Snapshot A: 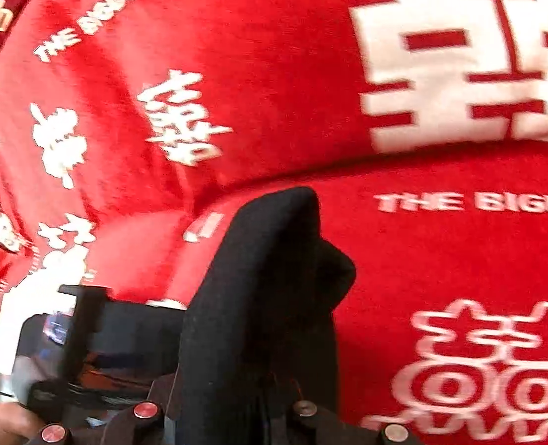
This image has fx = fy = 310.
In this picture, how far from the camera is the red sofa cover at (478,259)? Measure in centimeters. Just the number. 22.0
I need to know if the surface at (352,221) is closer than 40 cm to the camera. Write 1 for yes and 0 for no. 1
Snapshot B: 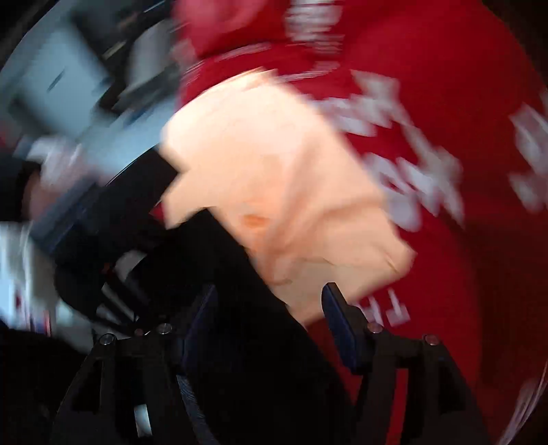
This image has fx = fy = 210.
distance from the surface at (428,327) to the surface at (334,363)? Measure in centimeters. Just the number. 11.5
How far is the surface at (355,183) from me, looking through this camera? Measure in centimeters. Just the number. 23.2
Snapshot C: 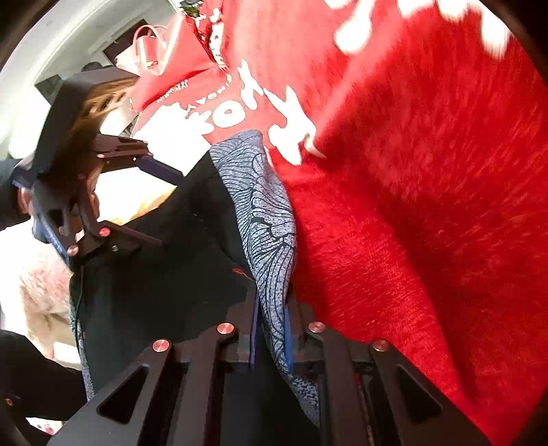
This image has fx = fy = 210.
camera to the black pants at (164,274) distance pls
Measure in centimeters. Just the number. 15.6
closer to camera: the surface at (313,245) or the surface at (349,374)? surface at (349,374)
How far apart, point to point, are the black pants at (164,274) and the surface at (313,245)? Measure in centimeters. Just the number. 12.5
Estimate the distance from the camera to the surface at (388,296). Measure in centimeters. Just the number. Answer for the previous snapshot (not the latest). 19.1
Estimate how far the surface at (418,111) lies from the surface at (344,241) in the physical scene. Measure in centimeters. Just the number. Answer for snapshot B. 24.8
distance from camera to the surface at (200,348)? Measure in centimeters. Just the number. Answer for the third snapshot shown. 6.4
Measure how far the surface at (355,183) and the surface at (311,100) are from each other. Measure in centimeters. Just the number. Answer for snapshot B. 19.3
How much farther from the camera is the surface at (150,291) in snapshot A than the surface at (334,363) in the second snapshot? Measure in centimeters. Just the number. 24.7
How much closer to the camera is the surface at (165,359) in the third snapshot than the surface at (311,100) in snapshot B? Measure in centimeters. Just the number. 25.5
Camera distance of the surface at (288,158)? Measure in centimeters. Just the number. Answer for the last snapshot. 22.2
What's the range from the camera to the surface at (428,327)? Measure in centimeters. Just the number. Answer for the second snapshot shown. 16.8
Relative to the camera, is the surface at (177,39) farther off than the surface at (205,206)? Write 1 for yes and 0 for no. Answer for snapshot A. 0
